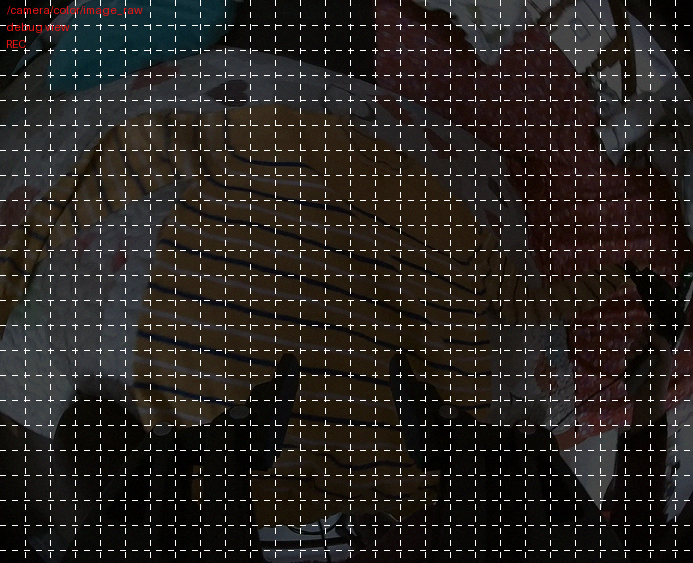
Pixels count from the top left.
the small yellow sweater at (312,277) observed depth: 0.23m
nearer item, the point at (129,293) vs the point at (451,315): The point at (129,293)
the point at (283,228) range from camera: 0.24m
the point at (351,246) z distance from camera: 0.26m
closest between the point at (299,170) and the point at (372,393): The point at (372,393)
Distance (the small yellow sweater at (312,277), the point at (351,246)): 0.06m
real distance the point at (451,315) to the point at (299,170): 0.24m
